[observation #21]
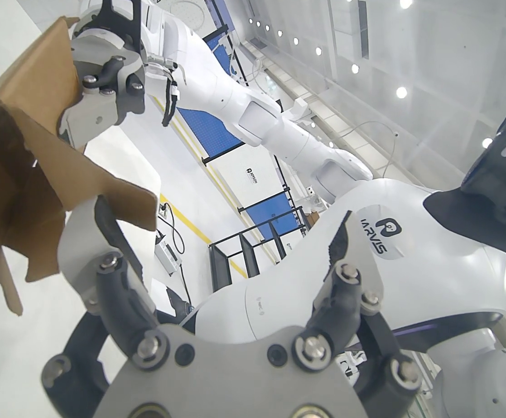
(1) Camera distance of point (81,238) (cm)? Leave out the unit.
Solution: 7
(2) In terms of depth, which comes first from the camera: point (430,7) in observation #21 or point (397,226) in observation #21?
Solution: point (397,226) in observation #21
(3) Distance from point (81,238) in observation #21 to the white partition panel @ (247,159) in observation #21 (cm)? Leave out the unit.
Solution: 378
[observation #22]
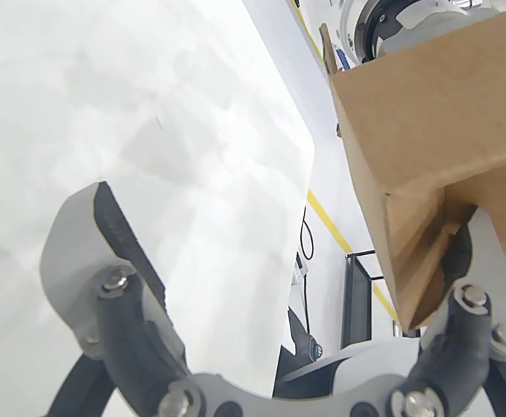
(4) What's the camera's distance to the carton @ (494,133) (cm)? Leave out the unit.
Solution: 7
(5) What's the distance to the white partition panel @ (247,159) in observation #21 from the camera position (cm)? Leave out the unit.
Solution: 376
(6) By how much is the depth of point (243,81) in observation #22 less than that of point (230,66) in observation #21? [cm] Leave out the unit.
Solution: 210
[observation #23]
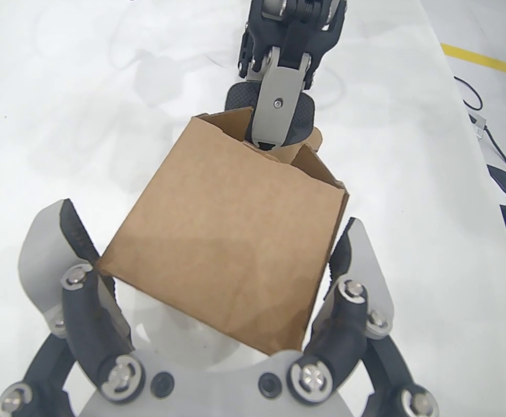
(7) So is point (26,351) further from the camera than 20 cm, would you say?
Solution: No
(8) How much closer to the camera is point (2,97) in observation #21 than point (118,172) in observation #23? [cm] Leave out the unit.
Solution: 12
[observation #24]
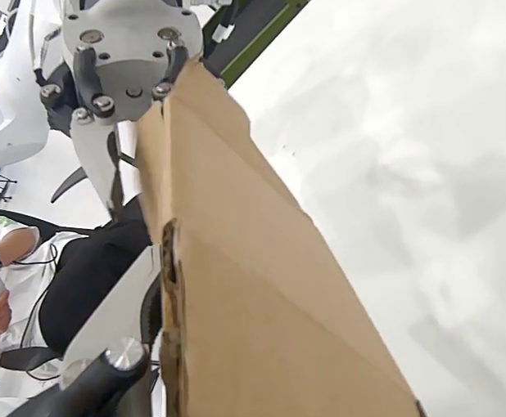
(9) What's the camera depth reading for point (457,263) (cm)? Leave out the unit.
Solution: 27
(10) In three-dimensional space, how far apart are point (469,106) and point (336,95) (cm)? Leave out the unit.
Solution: 14
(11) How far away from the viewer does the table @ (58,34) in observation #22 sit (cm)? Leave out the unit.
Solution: 26
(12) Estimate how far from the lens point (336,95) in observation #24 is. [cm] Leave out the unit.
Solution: 42
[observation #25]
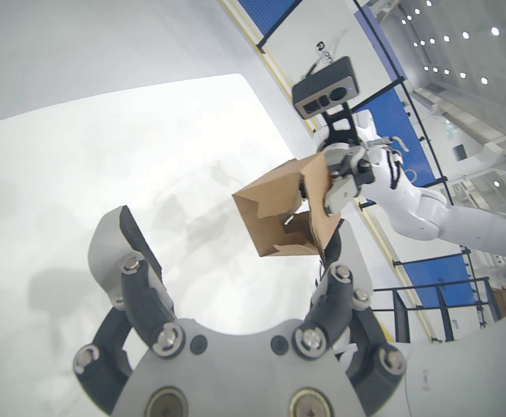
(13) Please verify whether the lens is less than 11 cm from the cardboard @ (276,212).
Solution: No
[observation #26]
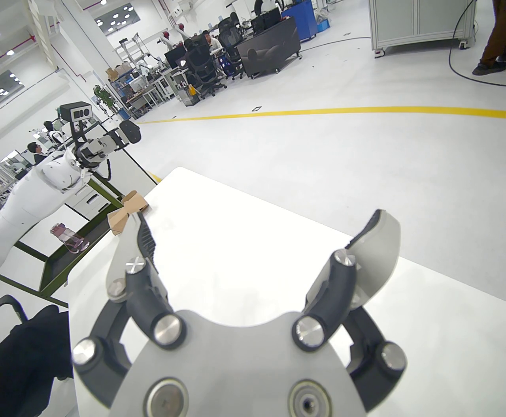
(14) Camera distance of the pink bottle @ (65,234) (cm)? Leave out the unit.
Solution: 94
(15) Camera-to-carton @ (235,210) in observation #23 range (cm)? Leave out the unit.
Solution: 10
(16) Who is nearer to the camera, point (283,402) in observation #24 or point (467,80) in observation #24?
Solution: point (283,402) in observation #24
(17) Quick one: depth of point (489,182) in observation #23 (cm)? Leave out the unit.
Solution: 28
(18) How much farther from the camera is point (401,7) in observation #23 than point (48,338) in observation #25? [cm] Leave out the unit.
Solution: 22
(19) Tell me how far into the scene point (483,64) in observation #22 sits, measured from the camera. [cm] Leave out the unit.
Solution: 9
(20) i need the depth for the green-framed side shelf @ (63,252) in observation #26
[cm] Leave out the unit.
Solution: 101
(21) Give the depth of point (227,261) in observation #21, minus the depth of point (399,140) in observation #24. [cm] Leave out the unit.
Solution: 221
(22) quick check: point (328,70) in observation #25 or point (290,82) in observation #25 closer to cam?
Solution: point (328,70) in observation #25
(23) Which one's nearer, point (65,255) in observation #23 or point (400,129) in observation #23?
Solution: point (65,255) in observation #23
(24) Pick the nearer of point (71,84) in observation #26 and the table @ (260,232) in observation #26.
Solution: table @ (260,232) in observation #26
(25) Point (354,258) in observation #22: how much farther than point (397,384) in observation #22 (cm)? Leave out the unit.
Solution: 221
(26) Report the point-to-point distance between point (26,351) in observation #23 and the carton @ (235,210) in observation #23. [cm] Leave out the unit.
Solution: 15
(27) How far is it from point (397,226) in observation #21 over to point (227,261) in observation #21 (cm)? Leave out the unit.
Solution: 234
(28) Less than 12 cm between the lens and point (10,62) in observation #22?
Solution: No
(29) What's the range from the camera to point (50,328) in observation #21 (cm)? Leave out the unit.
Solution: 24
